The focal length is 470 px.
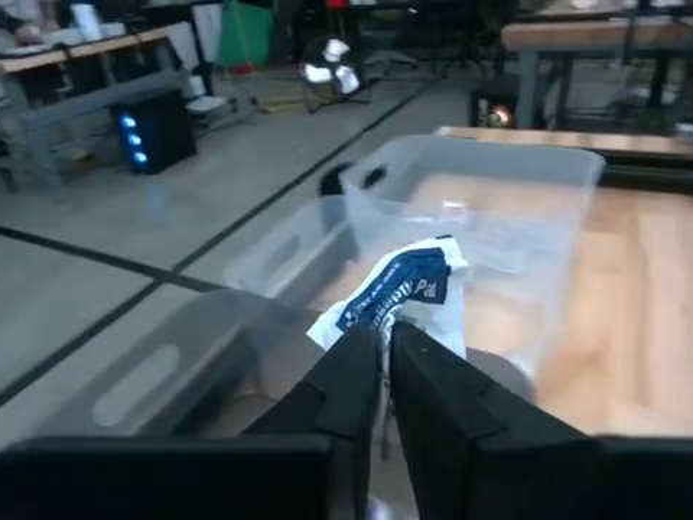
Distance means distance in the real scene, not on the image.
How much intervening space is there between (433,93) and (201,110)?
2058 millimetres

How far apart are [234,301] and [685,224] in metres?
0.429

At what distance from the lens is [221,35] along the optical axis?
4.864m

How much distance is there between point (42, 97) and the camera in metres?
2.818

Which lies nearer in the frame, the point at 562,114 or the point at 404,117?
the point at 562,114

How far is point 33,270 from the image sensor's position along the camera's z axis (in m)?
2.154

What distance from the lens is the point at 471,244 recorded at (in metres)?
0.422

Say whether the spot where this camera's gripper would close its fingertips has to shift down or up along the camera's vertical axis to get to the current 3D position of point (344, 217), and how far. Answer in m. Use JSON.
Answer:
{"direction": "up", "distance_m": 0.059}

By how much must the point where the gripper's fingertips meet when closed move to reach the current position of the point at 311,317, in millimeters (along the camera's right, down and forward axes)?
(-29, 13, 157)

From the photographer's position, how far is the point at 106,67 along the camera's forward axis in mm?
3028

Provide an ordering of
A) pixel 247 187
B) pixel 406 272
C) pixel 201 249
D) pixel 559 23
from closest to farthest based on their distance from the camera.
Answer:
pixel 406 272 < pixel 559 23 < pixel 201 249 < pixel 247 187

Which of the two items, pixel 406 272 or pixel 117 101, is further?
pixel 117 101

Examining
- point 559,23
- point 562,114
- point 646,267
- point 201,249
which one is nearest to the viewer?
point 646,267

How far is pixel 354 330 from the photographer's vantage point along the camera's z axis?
0.326 feet

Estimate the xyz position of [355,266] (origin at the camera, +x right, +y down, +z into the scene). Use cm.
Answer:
(0.9, 0.6, 44.2)

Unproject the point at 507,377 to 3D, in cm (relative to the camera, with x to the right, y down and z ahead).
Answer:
(7.2, 5.3, 20.9)

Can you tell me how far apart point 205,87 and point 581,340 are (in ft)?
14.787

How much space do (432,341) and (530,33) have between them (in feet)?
5.932

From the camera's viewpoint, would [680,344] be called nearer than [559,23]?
Yes

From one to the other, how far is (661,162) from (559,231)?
261 millimetres

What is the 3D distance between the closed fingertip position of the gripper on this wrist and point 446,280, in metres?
0.027

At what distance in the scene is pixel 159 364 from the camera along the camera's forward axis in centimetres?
26.9

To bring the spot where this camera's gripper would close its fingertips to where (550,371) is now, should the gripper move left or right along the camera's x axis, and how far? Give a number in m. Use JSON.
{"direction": "right", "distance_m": 0.128}

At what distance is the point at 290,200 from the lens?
259.9 centimetres

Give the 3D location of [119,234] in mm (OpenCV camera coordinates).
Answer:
(-1184, -131, 2411)

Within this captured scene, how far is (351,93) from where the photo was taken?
430.3 cm

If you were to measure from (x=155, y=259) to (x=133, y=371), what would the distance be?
2045 mm
